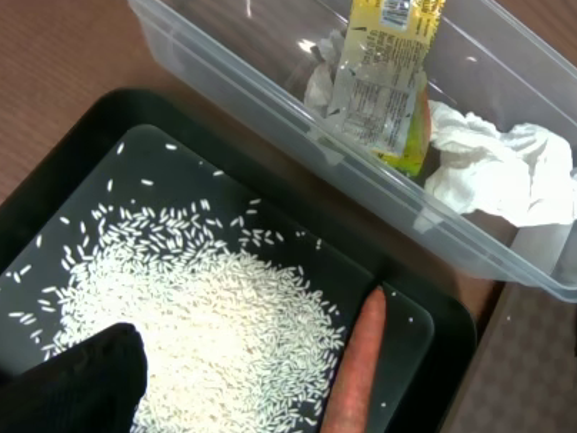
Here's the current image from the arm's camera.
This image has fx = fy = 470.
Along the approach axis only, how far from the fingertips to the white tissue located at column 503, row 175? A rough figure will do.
Approx. 206 mm

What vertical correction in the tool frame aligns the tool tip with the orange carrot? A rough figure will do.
Down by 169 mm

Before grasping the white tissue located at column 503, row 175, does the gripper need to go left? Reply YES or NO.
NO

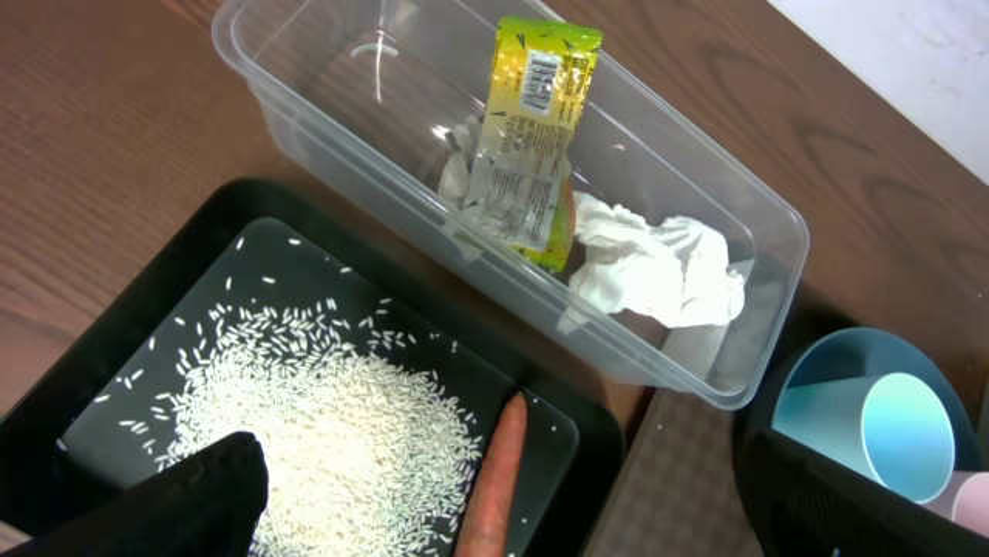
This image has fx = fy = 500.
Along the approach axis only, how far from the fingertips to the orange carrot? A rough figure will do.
Approx. 145 mm

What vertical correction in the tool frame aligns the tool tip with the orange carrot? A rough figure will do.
Down by 153 mm

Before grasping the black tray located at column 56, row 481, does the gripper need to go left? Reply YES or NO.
YES

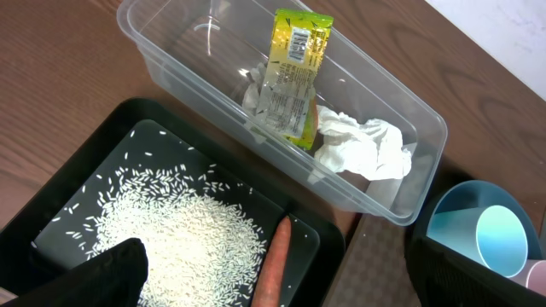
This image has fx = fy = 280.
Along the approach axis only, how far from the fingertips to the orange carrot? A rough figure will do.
Approx. 138 mm

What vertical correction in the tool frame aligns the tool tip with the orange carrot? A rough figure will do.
Down by 159 mm

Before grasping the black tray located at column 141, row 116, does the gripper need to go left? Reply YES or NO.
YES

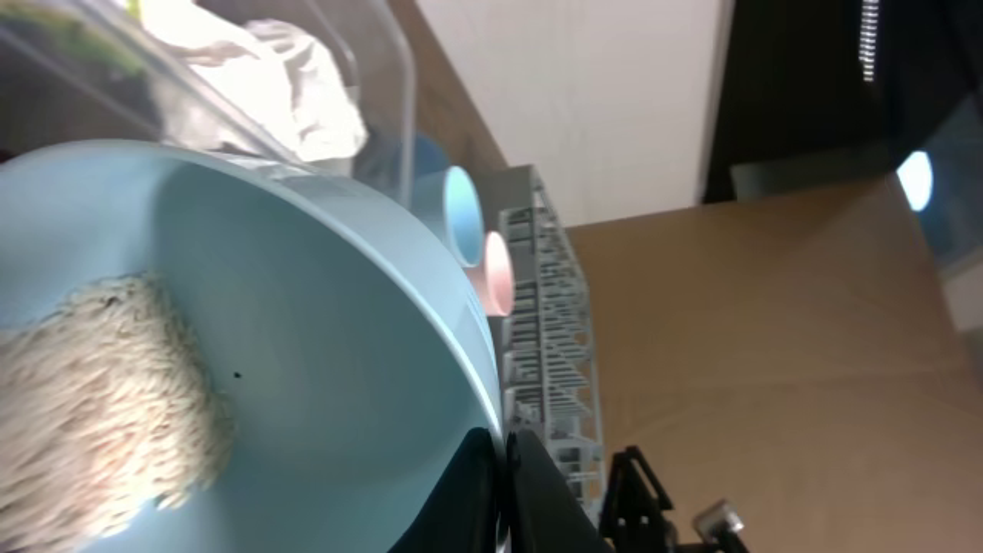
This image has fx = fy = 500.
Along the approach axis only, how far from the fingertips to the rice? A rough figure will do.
Approx. 25 mm

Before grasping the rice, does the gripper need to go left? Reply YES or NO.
YES

